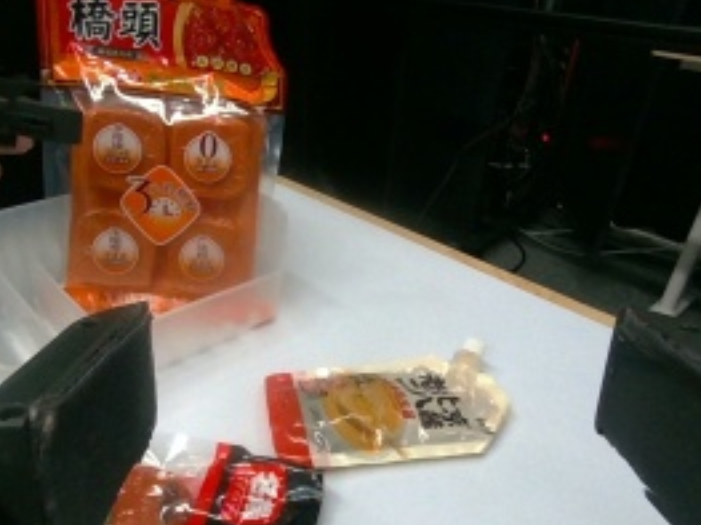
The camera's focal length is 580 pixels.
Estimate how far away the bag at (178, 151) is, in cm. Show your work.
Actual size ~ 16.0 cm
Edges: (70, 151), (278, 151)
Size in pixels = 278 - 70 = 208 px
Distance = focal length * actual size / size in pixels = 580 * 16.0 / 208 = 44.6 cm
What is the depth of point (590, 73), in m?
1.917
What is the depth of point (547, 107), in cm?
200.3
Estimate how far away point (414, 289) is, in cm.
53.8
